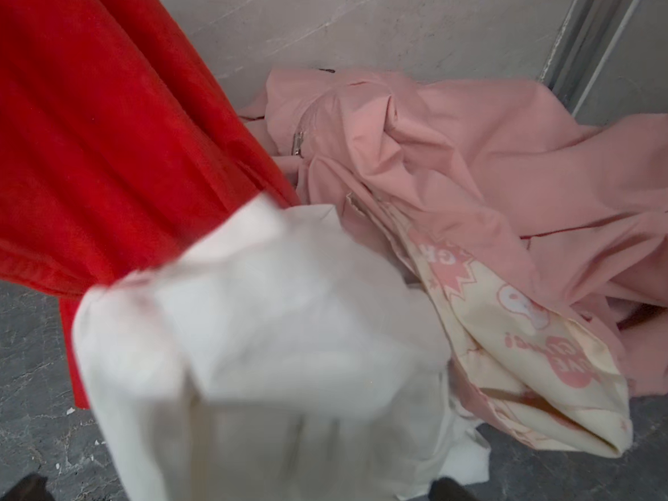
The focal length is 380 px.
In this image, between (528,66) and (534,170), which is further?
(528,66)

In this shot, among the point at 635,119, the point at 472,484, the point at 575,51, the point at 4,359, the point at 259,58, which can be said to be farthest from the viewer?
the point at 575,51

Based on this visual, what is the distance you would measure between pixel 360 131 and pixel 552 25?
0.308 m

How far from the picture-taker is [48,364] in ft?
0.922

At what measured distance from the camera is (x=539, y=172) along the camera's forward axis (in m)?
0.291

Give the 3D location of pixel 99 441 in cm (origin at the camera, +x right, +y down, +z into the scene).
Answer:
(-17.5, 13.5, 24.9)

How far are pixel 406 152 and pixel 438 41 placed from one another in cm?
22.3

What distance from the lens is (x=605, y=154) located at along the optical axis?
1.037 ft

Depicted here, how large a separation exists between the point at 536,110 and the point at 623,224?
0.105 m

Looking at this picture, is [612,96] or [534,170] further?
[612,96]

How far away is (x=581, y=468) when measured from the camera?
264mm

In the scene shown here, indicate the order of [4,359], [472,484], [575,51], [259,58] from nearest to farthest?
[472,484]
[4,359]
[259,58]
[575,51]

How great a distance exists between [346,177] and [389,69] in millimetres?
231

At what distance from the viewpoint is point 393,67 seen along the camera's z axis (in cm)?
43.0

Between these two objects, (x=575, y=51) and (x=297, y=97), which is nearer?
(x=297, y=97)

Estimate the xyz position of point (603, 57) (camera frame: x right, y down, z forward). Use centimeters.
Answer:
(25.3, -17.6, 46.3)

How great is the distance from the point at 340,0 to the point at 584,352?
327 mm

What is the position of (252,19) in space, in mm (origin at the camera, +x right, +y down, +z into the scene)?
(-80, -203, 364)

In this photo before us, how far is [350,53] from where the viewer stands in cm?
40.9

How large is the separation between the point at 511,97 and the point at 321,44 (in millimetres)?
176

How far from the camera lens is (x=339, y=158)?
0.251 m

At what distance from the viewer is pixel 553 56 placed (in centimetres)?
47.1

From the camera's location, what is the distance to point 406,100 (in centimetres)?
26.6
